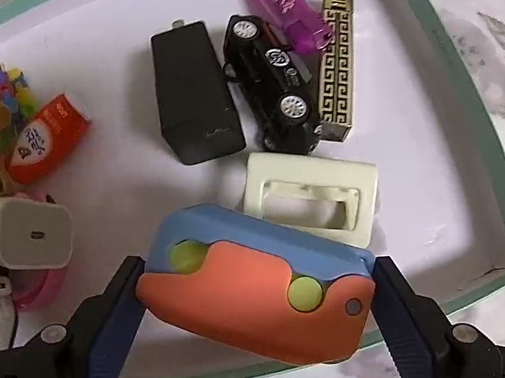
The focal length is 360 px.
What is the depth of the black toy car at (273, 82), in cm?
15.6
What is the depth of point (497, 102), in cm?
17.1
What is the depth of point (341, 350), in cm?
9.0
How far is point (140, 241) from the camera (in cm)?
16.1
